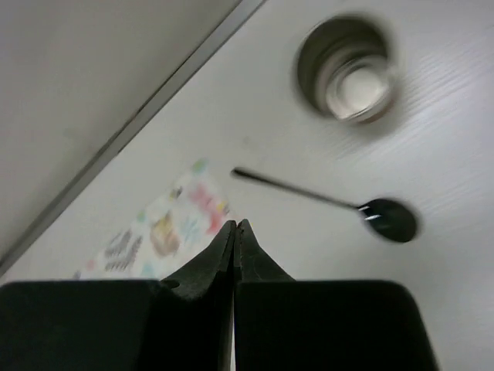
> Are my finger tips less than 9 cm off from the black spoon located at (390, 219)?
no
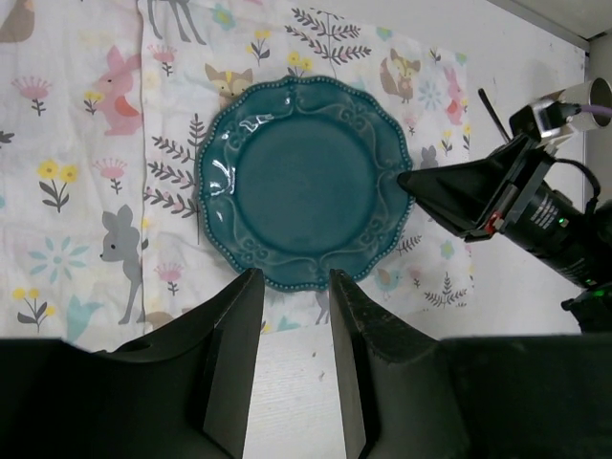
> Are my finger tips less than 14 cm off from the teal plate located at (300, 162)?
no
